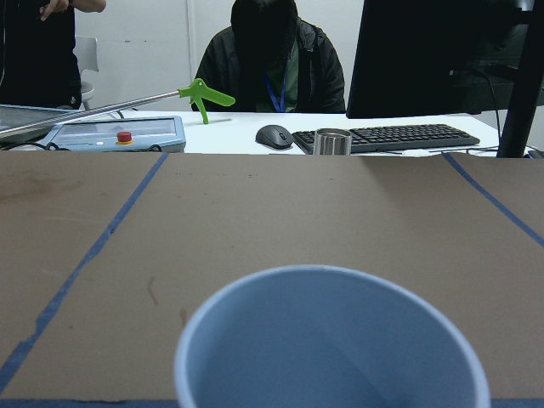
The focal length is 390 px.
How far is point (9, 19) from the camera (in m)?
1.354
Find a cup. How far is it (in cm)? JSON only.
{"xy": [333, 142], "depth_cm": 59.0}
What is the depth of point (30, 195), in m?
0.429
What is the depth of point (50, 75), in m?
1.472
